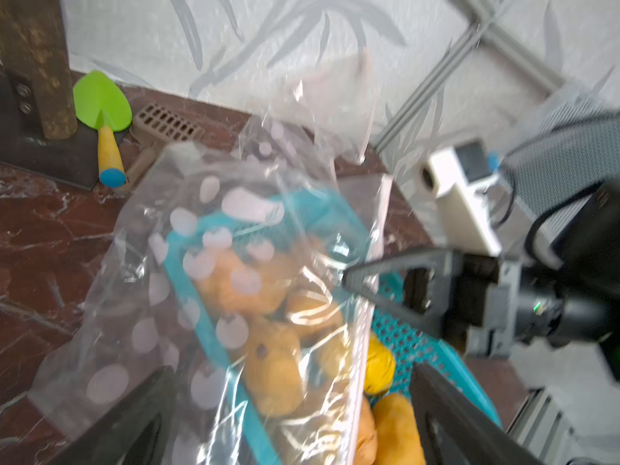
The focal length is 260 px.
**Question:** Do I correct left or right to get aligned with the teal basket at pixel [412, 346]?
**Answer:** right

**Question:** How far is the teal basket at pixel [412, 346] in front of your fingers, counting only the direction they point, in centimeters? No need to be exact.
**Answer:** approximately 18 cm

